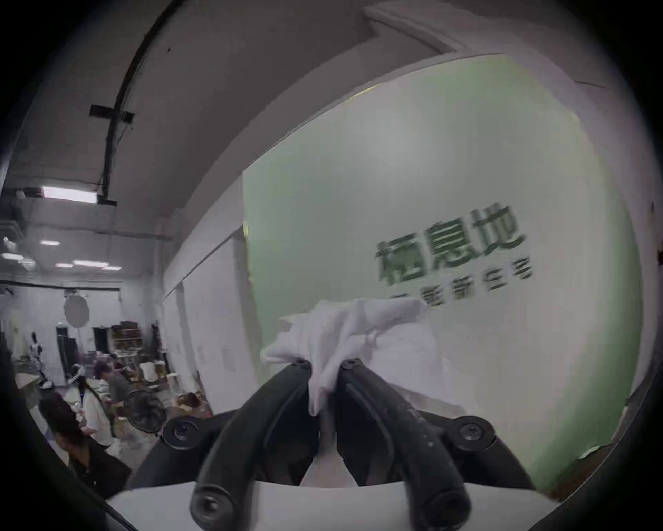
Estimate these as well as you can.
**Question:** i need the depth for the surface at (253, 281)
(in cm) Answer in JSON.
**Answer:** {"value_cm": 59.2}

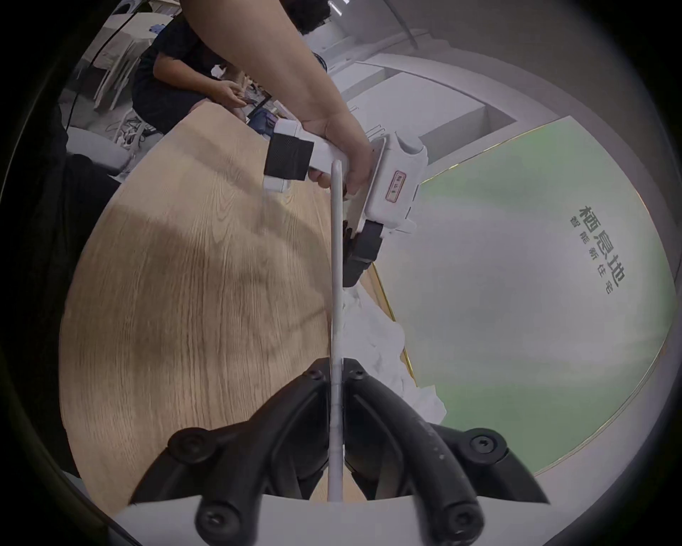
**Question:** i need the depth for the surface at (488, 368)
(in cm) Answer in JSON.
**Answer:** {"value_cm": 43.1}

